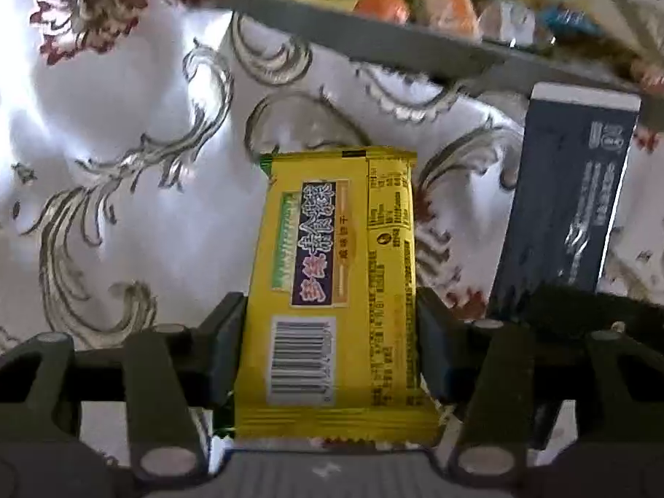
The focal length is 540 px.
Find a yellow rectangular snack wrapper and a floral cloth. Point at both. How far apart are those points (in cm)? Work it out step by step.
Yellow rectangular snack wrapper: pixel (330, 346), depth ~ 12.7 cm
Floral cloth: pixel (2, 132), depth ~ 20.8 cm
Offset in the image plane ~ 15.7 cm
Depth offset = 20.8 - 12.7 = 8.1 cm
Distance = sqrt(offset in the image plane**2 + depth offset**2) = sqrt(15.7**2 + 8.1**2) = 17.7 cm
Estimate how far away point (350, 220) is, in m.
0.155
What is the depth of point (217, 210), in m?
0.262
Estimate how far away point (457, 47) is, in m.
0.319
